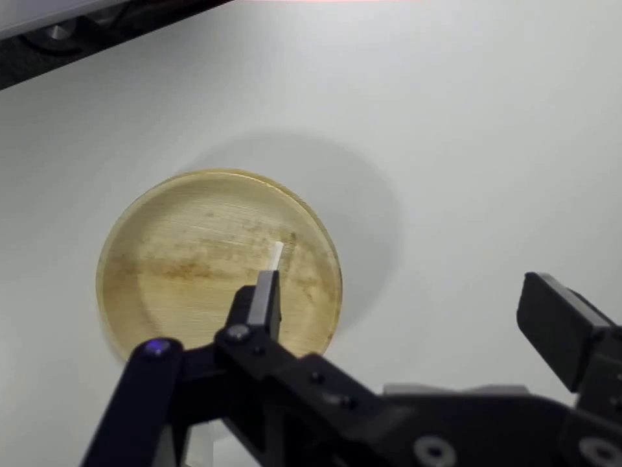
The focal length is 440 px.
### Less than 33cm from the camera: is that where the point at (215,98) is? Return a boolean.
false

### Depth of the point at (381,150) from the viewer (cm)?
Roughly 48.2cm from the viewpoint.

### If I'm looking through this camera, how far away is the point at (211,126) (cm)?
46.2cm, roughly.

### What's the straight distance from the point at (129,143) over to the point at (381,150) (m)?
Somewhere around 0.266m.

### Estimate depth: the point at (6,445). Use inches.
The point at (6,445) sits about 20.7in away.

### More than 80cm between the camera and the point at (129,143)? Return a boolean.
false

